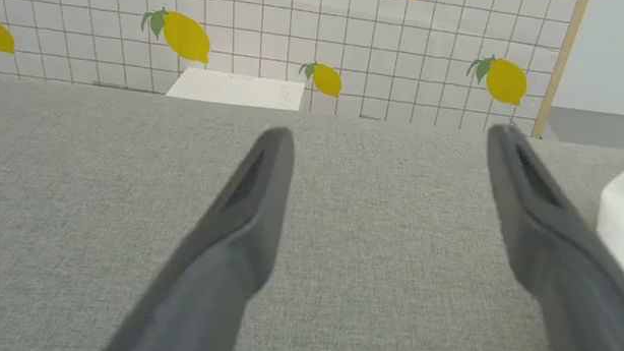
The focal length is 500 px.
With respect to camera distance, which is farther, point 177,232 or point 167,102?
point 167,102

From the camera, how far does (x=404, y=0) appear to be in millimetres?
834

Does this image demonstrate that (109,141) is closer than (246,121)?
Yes

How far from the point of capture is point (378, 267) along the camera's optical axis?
0.277m

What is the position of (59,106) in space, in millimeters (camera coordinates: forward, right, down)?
(400, -194, -54)

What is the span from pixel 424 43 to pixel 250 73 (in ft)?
1.084

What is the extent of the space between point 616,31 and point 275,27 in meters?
0.746

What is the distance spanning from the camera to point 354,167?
35.6 cm

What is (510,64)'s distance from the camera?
0.881 m

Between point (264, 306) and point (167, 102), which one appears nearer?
point (264, 306)

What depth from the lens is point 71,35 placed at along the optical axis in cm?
93.4

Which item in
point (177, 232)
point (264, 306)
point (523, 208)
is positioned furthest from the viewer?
point (177, 232)

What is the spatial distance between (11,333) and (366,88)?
30.53 inches

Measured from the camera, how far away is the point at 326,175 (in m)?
0.345

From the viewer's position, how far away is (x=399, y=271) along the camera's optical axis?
0.276 meters

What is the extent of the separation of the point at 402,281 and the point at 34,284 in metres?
0.181

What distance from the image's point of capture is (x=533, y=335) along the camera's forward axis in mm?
247

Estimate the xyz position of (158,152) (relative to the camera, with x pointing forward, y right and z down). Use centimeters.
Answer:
(35.2, -10.4, -1.7)

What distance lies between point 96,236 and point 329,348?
0.141m

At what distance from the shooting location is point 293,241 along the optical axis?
28.9cm

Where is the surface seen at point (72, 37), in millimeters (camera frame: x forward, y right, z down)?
(936, -440, -255)

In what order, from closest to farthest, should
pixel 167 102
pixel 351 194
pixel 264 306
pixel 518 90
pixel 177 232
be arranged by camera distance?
1. pixel 264 306
2. pixel 177 232
3. pixel 351 194
4. pixel 167 102
5. pixel 518 90

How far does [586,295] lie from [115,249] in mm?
246
